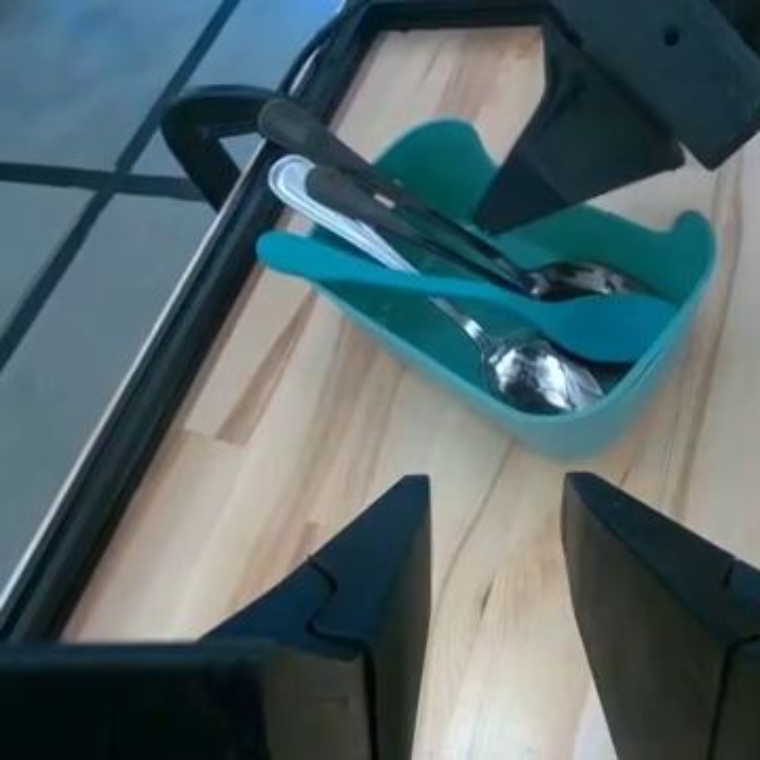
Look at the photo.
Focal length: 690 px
gripper axis vs the metal spoon at (535, 378): inside 0.02 meters? Yes or no?
Answer: no
Align with the teal spoon at (604, 328): left or right?
Answer: right
Estimate how far from the lens the metal spoon at (535, 378) is. No need to be exact.
Answer: approx. 0.27 meters
In the approach direction, what's the distance between the fingertips and the teal spoon at (604, 328)? No need to be exact.
Answer: approx. 0.18 meters
